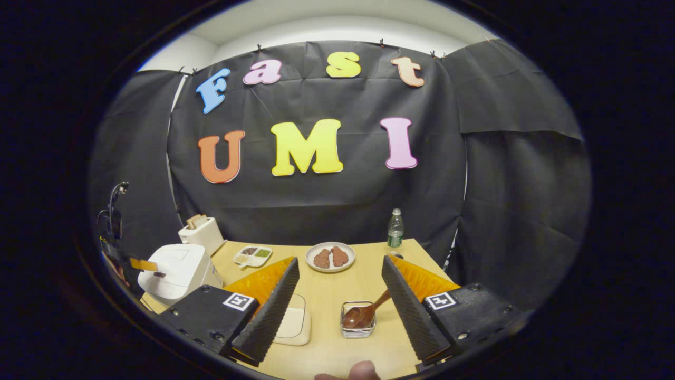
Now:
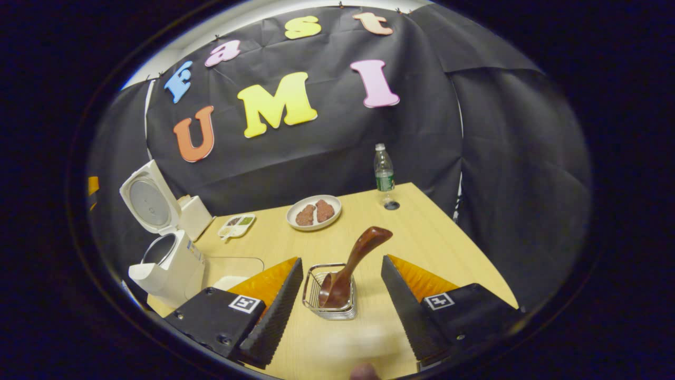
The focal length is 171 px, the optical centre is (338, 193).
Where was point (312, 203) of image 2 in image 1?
[328, 248]
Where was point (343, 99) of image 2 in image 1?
[368, 157]
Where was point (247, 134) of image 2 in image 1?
[274, 172]
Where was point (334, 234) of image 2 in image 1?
[348, 278]
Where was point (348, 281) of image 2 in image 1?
[373, 313]
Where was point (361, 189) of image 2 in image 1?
[370, 240]
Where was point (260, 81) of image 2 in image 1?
[295, 118]
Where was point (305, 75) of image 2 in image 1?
[338, 123]
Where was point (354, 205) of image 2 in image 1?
[365, 254]
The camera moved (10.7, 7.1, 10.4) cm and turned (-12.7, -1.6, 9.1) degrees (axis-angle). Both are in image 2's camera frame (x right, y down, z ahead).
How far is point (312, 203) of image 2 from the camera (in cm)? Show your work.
Match in image 1: (328, 248)
Lens distortion: too large to triangulate
Estimated depth ≈ 66.9 cm
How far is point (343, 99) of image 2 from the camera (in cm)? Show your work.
Match in image 1: (368, 157)
Lens distortion: too large to triangulate
Estimated depth ≈ 67.3 cm
